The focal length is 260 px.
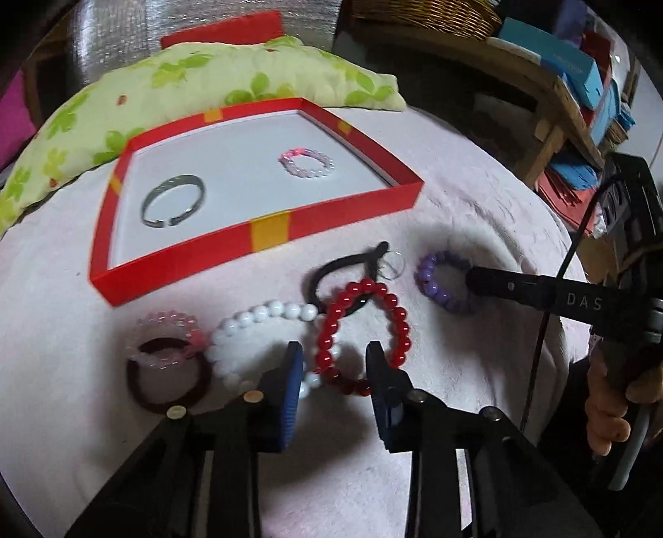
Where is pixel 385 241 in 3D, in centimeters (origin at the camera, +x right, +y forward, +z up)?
(3.9, 17.7, 3.0)

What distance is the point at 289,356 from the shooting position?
0.348 ft

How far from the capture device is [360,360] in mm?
136

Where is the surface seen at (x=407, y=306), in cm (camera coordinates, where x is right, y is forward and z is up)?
(5.0, 16.0, -1.4)

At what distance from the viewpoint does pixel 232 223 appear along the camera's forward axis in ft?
0.58

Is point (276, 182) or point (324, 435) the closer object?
point (324, 435)

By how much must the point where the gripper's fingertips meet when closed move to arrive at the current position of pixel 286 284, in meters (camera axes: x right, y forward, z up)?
(-0.027, 0.027, 0.034)

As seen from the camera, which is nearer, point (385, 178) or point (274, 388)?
point (274, 388)

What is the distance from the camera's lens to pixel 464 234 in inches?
8.42

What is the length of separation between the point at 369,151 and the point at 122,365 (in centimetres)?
28.9

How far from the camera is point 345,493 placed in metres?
0.10

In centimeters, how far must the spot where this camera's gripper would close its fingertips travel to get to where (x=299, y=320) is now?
2.7

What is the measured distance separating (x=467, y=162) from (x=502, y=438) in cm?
42.1

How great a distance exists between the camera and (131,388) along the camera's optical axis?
10.5 cm

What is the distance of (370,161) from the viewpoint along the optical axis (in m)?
0.25

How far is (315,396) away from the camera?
123mm

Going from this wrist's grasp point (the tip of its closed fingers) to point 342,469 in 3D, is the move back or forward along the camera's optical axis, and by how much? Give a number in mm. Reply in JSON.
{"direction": "back", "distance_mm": 28}

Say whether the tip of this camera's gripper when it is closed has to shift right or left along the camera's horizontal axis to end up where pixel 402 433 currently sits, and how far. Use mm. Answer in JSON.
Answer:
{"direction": "right", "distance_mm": 22}

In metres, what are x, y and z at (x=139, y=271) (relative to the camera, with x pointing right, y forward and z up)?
(-0.115, 0.122, 0.007)

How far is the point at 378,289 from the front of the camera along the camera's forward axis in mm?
154

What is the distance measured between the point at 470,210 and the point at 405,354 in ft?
0.65

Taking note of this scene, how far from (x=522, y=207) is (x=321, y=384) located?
1.259 feet

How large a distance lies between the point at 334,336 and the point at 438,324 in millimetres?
70

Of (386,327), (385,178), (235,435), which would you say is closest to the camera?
(235,435)

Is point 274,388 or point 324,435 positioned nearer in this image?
point 274,388

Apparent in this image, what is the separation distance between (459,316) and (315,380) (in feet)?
0.36

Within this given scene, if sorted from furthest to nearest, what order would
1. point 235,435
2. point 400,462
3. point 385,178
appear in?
point 385,178
point 400,462
point 235,435
